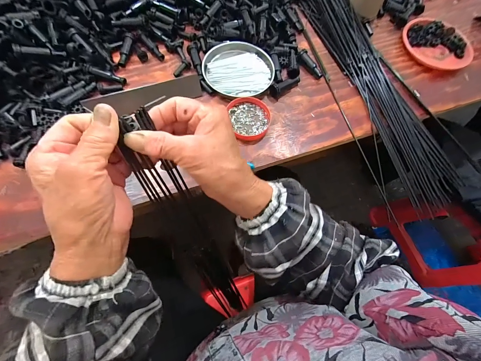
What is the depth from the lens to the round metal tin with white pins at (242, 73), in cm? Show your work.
Edges: (201, 70), (275, 70)
Physical size across the line of sight ≈ 14.1 cm
Size in the image = 275 - 201 = 74 px
Focal length ≈ 230 px
Depth = focal length × physical size / size in the image = 230 × 14.1 / 74 = 43.8 cm
